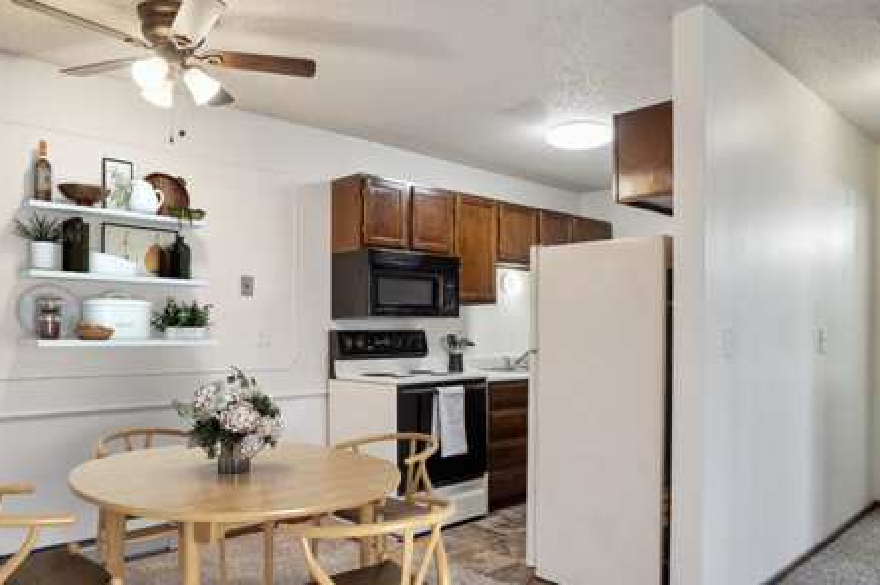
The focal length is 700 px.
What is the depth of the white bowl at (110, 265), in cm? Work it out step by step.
Edges: (89, 262), (137, 267)
Actual size ~ 23.4 cm
Size in pixels = sqrt((137 - 89)**2 + (267 - 262)**2) = 48 px
Distance from the camera = focal length * actual size / size in pixels = 700 * 23.4 / 48 = 341.2 cm
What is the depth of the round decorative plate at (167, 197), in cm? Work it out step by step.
Edges: (144, 180), (185, 180)
Actual size ~ 21.4 cm
Size in pixels = 185 - 144 = 41 px
Distance from the camera = focal length * actual size / size in pixels = 700 * 21.4 / 41 = 365.4 cm
